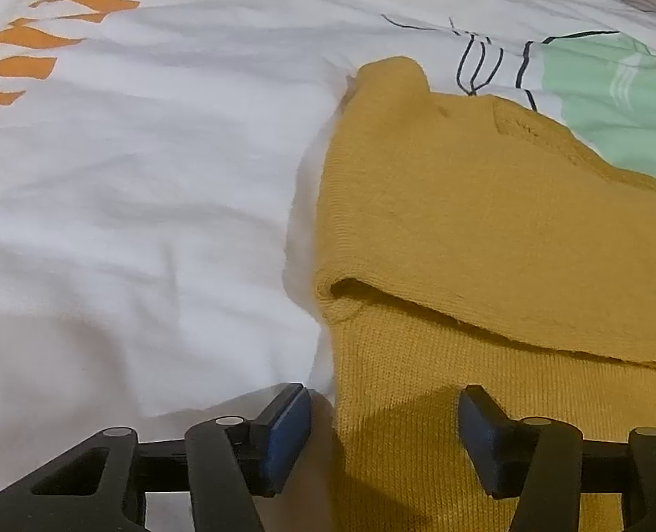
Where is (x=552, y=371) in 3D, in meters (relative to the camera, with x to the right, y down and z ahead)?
(0.069, 0.033, 0.146)

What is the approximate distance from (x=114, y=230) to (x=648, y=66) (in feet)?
1.28

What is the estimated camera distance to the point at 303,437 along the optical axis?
0.398 feet

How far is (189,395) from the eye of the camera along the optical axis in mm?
129

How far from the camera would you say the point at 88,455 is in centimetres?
8.5

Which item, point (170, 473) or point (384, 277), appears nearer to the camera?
point (170, 473)

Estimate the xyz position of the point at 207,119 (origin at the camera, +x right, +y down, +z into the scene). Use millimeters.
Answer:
(-52, -61, 205)

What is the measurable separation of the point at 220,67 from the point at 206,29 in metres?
0.05

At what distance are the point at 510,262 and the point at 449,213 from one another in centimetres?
2.7

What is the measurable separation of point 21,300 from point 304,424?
93 millimetres

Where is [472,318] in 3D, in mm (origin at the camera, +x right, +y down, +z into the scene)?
(43, 16, 148)

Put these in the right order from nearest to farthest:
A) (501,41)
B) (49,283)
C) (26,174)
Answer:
(49,283), (26,174), (501,41)

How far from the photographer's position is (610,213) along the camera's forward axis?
190mm

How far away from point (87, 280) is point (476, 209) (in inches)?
5.25

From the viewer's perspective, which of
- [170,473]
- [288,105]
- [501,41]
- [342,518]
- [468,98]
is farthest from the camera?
[501,41]

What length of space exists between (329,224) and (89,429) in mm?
93

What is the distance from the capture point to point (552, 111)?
0.27m

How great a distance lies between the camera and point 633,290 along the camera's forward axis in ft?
0.55

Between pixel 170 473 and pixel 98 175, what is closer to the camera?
pixel 170 473

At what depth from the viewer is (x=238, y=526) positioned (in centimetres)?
6.6

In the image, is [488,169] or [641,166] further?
[641,166]

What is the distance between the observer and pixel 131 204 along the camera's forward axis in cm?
16.9

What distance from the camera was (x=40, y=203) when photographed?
0.16 metres
